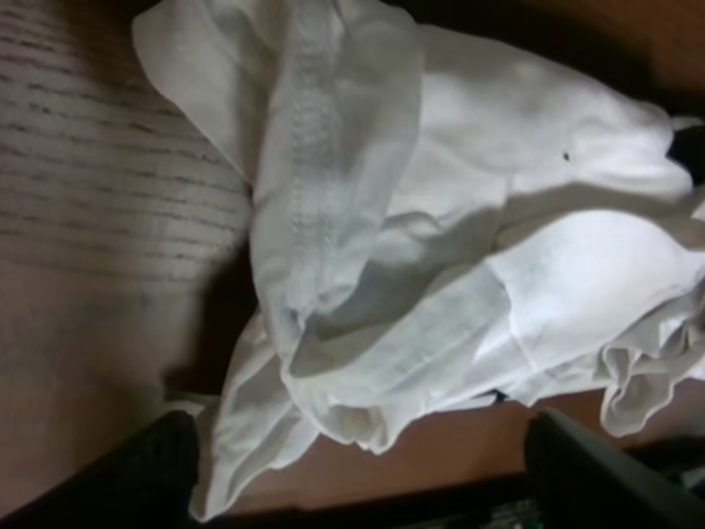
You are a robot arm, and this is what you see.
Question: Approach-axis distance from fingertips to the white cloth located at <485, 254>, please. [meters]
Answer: 0.074 meters

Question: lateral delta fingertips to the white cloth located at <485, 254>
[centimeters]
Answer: right 4.1 centimeters

